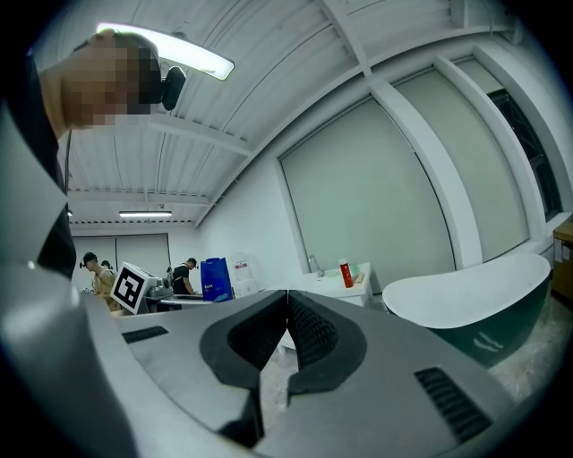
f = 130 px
Which is nearer in depth, the surface at (236, 207) or the surface at (328, 277)? The surface at (328, 277)
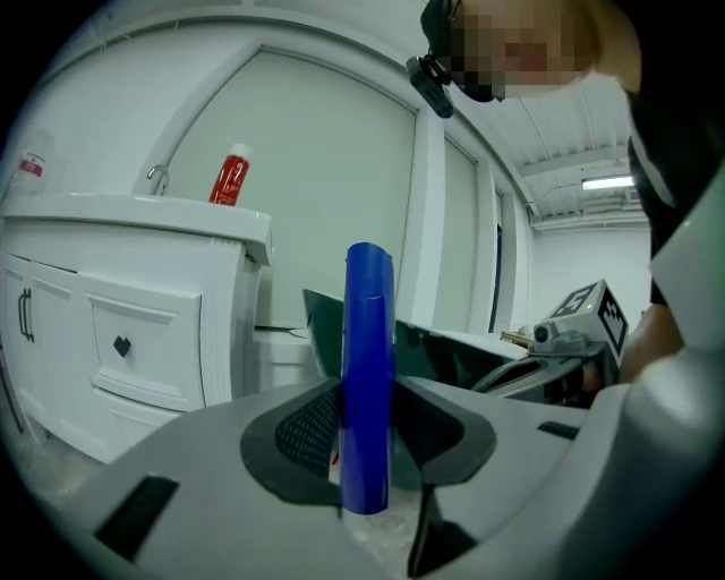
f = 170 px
Which is nearer in depth, the surface at (393, 159) or the surface at (287, 224)? The surface at (287, 224)
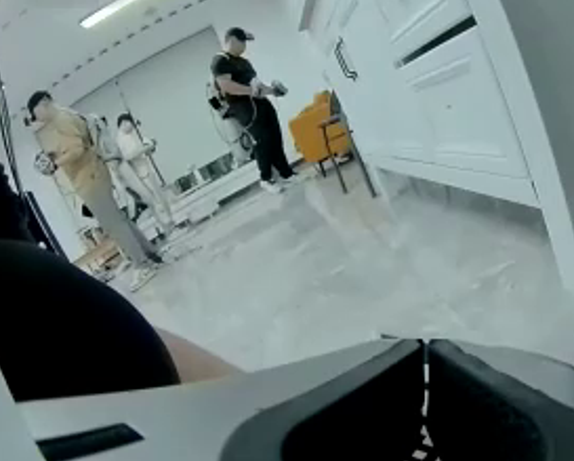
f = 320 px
Which is nearer in depth, the surface at (324, 196) or the surface at (156, 114)? The surface at (324, 196)
